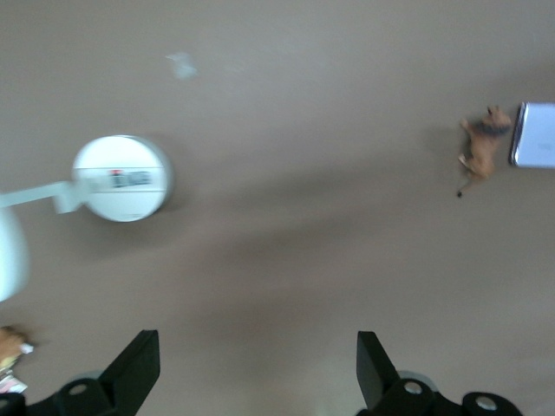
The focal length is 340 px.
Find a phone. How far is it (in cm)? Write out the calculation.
Position in the image: (536, 133)
Edges: (531, 102), (531, 167)
Apparent size = 167 - 102 = 65 px
Real size ≈ 9.0 cm
Depth = focal length × real size / apparent size = 340 × 9.0 / 65 = 47.1 cm
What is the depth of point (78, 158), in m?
0.474
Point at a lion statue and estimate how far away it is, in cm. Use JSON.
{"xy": [481, 150], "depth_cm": 44.0}
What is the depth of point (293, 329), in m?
0.556
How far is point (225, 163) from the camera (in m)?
0.481
